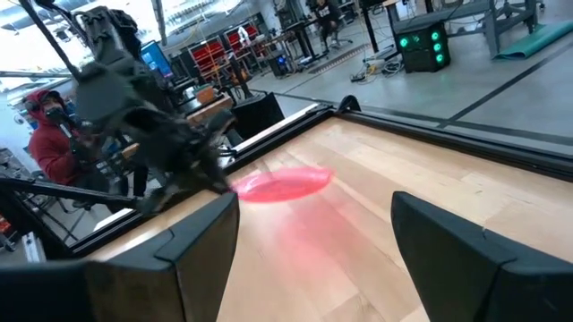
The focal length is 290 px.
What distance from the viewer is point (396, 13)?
3822mm

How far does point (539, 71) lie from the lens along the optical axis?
2.281m

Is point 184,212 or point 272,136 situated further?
point 272,136

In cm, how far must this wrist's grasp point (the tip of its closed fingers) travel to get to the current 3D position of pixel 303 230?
31.1

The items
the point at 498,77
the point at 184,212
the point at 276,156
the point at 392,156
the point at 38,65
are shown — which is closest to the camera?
the point at 392,156

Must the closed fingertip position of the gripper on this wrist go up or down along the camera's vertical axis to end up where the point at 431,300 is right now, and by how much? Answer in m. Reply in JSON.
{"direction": "down", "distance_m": 0.022}

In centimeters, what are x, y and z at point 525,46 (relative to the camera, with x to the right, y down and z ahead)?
(219.9, -103.2, 262.4)

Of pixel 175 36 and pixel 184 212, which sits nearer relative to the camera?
pixel 184 212

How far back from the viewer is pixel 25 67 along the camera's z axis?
3706 mm

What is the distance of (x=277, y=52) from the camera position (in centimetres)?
495.1

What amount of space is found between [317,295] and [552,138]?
6.345ft

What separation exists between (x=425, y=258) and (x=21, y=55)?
5131mm

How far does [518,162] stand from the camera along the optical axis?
1.125ft

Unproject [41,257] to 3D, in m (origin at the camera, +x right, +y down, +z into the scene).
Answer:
(-0.498, 0.199, 0.585)

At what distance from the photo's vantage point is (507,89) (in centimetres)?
223.1

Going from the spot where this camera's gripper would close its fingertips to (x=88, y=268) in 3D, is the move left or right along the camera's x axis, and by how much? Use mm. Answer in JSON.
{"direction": "left", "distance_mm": 35}

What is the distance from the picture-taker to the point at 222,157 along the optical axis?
2.468 ft

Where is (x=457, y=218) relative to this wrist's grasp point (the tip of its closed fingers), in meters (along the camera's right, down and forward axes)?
(0.037, -0.002, -0.029)

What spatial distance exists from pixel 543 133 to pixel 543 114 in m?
0.246

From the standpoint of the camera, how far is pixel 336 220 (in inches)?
15.65

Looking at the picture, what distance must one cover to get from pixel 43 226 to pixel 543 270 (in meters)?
0.799

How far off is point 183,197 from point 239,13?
4.546 m

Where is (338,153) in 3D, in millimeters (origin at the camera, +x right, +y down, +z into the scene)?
(105, -12, 575)

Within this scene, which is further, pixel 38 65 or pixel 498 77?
pixel 38 65

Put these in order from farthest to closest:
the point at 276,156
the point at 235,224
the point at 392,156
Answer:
the point at 276,156, the point at 392,156, the point at 235,224

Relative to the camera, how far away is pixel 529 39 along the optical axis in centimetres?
272.0

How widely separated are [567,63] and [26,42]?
568.3 centimetres
